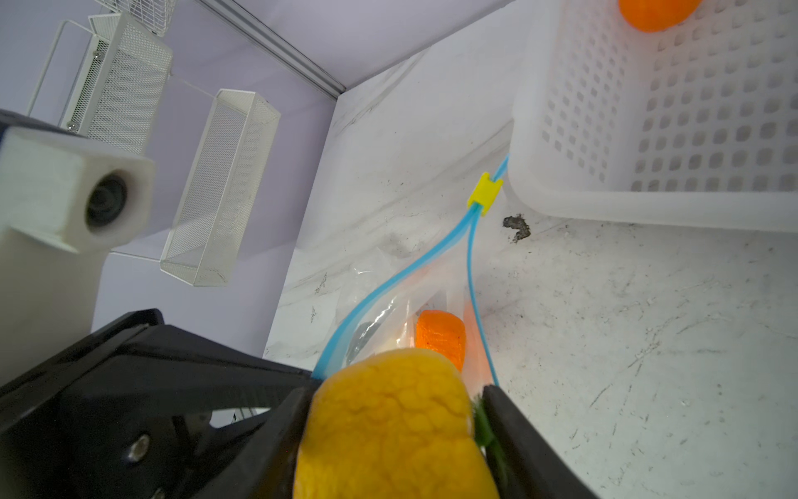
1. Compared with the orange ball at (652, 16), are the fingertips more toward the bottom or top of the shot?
Bottom.
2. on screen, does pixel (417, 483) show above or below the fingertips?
Below.
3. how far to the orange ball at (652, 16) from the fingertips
0.293 meters.
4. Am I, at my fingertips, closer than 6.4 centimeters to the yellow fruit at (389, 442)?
Yes.
